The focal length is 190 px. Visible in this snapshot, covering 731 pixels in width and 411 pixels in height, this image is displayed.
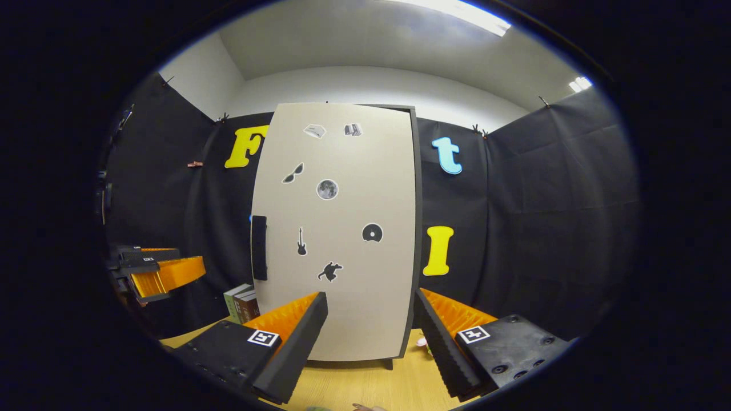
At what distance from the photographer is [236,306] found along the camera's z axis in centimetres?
42.5

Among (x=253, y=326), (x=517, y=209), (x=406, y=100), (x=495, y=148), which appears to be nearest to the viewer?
(x=253, y=326)

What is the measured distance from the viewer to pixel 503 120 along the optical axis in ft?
3.351

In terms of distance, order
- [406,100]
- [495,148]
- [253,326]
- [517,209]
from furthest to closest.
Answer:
[406,100], [495,148], [517,209], [253,326]

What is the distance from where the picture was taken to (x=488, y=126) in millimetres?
985

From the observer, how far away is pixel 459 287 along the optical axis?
80.8cm

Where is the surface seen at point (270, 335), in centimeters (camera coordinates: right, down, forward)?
(-5.1, 7.5, 6.5)

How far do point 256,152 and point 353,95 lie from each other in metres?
0.749

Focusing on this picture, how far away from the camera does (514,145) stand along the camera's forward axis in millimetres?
674

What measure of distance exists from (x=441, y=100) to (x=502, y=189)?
82.8 centimetres

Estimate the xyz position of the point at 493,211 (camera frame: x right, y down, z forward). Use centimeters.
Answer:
(67.7, 1.1, 81.1)

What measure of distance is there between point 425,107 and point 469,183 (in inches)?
25.53

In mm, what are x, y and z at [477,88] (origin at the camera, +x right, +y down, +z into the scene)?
(1030, -1282, 1103)

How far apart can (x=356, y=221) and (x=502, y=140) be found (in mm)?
1025

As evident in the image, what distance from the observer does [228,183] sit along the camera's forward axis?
79.0cm

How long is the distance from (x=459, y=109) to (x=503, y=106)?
0.667m

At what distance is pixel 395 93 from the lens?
40.23 inches

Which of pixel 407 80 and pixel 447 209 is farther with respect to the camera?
pixel 407 80

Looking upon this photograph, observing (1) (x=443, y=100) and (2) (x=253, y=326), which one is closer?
(2) (x=253, y=326)

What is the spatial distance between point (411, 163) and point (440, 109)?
1.020 metres

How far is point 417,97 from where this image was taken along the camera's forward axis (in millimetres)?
1019

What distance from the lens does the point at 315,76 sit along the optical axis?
3.513 feet
